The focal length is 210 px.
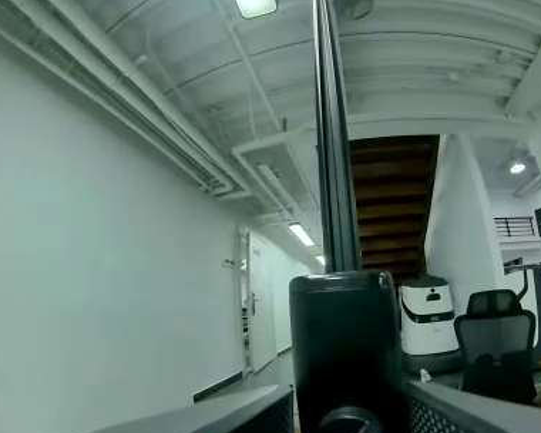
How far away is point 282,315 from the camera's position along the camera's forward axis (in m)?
3.66

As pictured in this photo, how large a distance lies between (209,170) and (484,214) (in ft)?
8.25

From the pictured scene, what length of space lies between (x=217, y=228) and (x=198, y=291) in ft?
2.70

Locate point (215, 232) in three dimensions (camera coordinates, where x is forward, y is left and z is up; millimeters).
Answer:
(2729, 671, -186)

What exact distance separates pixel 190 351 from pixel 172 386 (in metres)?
0.38

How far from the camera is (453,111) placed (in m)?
1.39

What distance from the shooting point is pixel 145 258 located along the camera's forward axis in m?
1.79

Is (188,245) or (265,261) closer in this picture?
(188,245)

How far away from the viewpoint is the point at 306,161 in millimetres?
2271

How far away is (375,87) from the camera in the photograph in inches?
63.64

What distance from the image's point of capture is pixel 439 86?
4.634 feet

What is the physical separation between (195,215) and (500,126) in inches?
125.24

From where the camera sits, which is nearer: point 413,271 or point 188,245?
point 188,245

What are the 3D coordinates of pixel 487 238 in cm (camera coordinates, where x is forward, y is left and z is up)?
(112.0, -163.5, -7.0)

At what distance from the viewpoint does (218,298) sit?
8.132ft

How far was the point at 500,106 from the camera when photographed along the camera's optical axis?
4.198 ft

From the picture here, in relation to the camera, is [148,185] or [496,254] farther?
[148,185]

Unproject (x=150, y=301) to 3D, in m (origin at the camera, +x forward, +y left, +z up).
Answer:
(1.701, 1.036, -0.640)

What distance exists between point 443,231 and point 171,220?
288.1cm

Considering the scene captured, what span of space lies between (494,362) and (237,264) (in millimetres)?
2940

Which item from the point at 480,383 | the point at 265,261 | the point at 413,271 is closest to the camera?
the point at 480,383

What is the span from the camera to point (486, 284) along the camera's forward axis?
1.09 metres

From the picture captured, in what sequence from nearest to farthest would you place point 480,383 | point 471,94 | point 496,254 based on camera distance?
point 480,383, point 496,254, point 471,94
